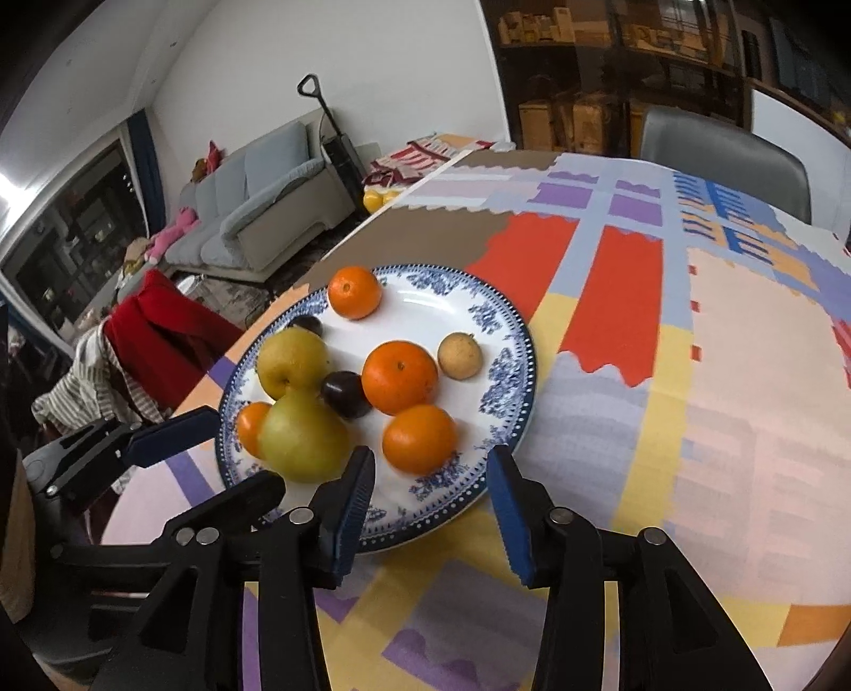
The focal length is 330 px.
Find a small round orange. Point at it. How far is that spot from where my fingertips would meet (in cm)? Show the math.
Where the fingertips would meet: pixel (433, 457), depth: about 12.9 cm
Small round orange: pixel (419, 439), depth: about 14.4 cm
Forward = object depth - fingertip depth = 14.4 - 12.9 = 1.5 cm
Right of the fingertips: about -0.6 cm
Down from the fingertips: about -0.4 cm
Straight-line distance = sqrt(forward^2 + right^2 + down^2) = sqrt(1.5^2 + (-0.6)^2 + (-0.4)^2) = 1.7 cm
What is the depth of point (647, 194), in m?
0.297
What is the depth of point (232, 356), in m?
0.263
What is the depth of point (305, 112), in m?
1.540
